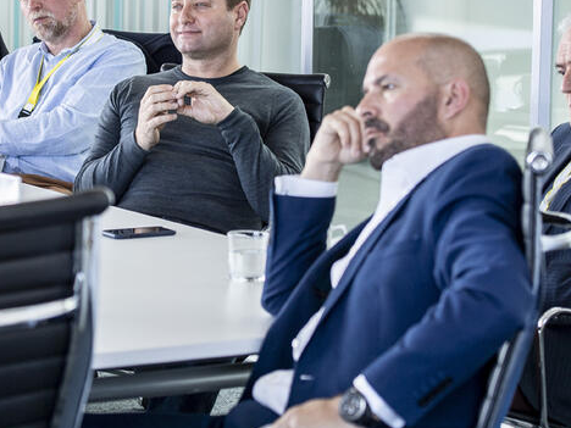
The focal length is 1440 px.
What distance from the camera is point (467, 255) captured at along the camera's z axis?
204 cm

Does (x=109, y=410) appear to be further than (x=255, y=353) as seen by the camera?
Yes

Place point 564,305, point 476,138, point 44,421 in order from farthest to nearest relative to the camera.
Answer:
point 564,305
point 476,138
point 44,421

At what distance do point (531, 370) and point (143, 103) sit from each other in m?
1.25

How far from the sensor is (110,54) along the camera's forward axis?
4555 millimetres

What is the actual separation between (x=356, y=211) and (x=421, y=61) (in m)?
3.32

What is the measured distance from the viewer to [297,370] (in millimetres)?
2241

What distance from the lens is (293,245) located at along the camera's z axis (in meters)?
2.47

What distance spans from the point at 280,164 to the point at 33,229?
2194 millimetres

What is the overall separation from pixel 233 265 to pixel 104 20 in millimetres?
3925

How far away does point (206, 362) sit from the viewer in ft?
9.36

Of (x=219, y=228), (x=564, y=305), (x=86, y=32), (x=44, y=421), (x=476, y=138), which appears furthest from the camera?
(x=86, y=32)

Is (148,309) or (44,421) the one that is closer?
(44,421)

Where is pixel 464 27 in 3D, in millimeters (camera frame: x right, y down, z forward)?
(603, -632, 4908)

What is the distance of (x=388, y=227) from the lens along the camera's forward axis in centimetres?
225

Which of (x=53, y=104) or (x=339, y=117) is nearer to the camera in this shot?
(x=339, y=117)

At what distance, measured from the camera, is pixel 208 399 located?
3560 millimetres

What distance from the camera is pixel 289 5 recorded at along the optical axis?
5.81 meters

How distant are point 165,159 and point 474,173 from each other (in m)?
1.95

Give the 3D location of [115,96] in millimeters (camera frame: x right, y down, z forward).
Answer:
(-489, -337, 4121)

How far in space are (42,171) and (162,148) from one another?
0.62 meters

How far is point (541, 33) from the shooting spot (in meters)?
4.49

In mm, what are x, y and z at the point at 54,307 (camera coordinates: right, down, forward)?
(-269, 110, 1669)
